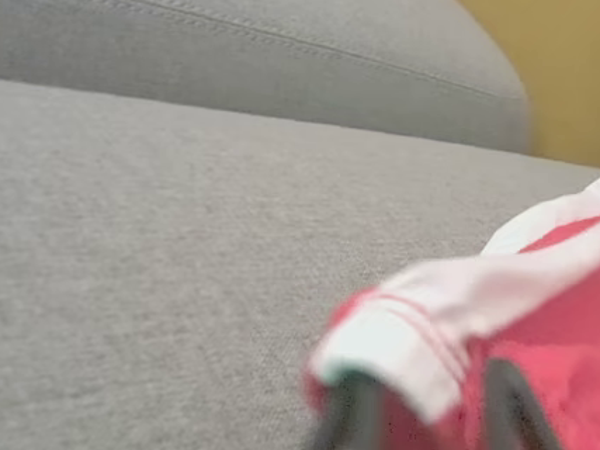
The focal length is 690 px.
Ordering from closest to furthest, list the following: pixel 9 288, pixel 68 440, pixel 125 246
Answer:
pixel 68 440 < pixel 9 288 < pixel 125 246

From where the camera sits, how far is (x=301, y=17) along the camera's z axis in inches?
19.58

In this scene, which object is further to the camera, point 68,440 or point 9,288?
point 9,288

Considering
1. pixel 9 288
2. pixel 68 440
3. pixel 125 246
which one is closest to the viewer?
pixel 68 440

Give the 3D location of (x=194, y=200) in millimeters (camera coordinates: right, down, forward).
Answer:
(-28, -6, 199)

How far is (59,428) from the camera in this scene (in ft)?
0.401

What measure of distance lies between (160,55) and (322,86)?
0.115m

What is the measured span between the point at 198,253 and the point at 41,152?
0.159 ft

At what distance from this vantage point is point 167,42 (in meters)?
0.446

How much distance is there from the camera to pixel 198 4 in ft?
1.493

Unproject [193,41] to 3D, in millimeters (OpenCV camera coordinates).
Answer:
(-61, -109, 454)

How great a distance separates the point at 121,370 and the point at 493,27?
681 millimetres

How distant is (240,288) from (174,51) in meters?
0.306

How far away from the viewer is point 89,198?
18.1cm

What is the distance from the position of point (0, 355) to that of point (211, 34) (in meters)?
0.356

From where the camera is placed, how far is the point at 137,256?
0.169 m

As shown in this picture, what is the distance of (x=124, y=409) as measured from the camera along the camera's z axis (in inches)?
5.09

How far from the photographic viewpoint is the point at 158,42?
0.442 metres

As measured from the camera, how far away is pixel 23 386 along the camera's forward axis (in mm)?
127

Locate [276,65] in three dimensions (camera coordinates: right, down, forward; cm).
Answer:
(-1.3, -10.4, 48.6)

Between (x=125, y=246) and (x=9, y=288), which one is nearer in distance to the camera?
(x=9, y=288)

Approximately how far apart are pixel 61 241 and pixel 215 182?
0.059 m
